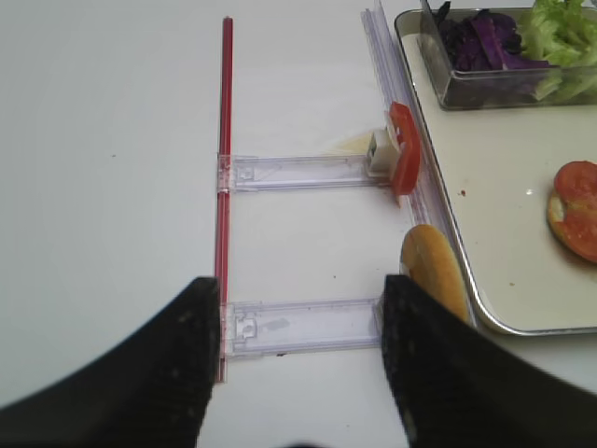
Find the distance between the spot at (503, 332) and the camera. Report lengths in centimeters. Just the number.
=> 32
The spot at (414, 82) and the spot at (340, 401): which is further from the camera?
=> spot at (414, 82)
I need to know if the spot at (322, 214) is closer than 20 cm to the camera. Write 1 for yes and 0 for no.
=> 0
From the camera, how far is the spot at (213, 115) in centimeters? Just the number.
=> 45
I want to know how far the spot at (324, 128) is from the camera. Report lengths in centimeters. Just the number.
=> 44
